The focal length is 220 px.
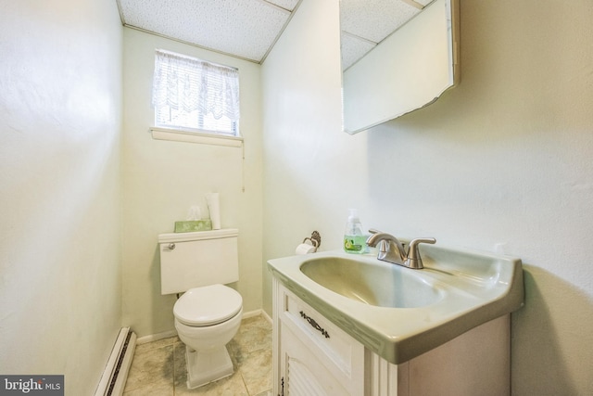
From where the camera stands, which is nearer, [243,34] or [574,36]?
[574,36]

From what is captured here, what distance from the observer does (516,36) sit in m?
0.55

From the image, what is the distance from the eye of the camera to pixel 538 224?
1.71 feet

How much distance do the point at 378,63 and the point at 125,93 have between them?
1.75 metres

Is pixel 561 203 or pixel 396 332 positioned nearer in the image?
pixel 396 332

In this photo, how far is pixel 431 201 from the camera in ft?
2.42

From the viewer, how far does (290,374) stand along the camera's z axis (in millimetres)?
725

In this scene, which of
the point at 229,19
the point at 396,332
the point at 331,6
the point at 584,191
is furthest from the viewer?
the point at 229,19

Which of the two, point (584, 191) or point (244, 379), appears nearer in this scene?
point (584, 191)

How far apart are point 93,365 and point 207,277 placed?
2.38ft

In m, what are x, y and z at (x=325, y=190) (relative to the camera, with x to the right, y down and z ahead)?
(0.16, -0.04, 1.23)

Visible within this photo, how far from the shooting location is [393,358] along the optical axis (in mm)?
354

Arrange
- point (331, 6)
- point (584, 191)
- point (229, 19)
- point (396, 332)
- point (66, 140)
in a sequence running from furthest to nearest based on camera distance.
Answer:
point (229, 19) > point (331, 6) > point (66, 140) > point (584, 191) > point (396, 332)

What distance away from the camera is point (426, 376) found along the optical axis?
16.3 inches

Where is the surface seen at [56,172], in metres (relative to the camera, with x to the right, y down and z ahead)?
(-0.77, -0.08, 0.72)

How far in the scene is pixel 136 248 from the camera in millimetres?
1648

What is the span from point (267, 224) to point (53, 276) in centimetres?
136

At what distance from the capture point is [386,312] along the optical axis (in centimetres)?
44

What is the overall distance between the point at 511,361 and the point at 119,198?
2.06 m

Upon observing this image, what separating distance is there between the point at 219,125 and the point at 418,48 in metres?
1.62

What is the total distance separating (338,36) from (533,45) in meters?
0.84

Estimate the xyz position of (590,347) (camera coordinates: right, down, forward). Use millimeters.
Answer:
(594, 301, 453)

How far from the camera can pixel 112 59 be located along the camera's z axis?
1.35 metres
